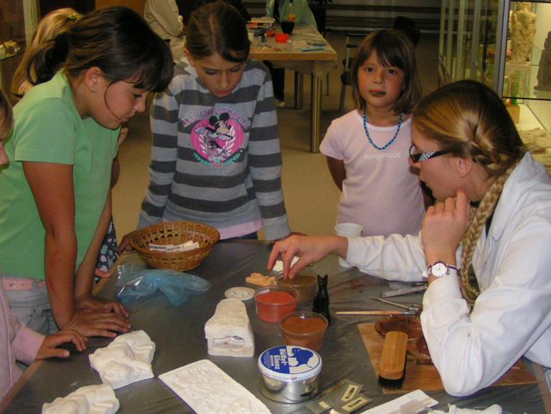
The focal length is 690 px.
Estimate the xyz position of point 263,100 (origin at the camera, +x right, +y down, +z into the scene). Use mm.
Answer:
(-44, -391, 2518)

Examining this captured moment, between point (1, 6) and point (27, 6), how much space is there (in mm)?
603

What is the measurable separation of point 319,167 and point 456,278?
4240 millimetres

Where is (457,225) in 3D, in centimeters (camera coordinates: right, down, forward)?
(44, 4, 166)

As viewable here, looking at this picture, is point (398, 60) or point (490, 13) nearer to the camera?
point (398, 60)

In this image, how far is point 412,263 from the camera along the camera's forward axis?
1.97 m

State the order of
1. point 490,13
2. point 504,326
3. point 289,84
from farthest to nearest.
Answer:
point 289,84
point 490,13
point 504,326

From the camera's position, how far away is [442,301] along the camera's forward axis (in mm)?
1515

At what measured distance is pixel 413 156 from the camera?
5.89 feet

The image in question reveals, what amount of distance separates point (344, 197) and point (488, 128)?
3.97 ft

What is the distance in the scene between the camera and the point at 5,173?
1875 mm

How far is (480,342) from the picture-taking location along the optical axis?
141 cm

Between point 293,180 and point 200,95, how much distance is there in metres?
3.08

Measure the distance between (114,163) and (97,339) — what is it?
90 cm

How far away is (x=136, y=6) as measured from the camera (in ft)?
26.8

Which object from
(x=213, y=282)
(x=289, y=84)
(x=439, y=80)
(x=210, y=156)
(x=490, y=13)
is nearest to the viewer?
(x=213, y=282)

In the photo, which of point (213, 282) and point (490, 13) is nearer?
point (213, 282)

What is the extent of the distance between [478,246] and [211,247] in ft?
2.55

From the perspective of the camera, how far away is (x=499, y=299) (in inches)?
56.7

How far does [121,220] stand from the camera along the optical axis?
4598 millimetres

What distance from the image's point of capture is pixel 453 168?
5.60ft

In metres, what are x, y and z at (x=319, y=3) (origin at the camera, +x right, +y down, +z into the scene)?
(0.68, -3.18, 10.73)

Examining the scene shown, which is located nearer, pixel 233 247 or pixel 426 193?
pixel 233 247
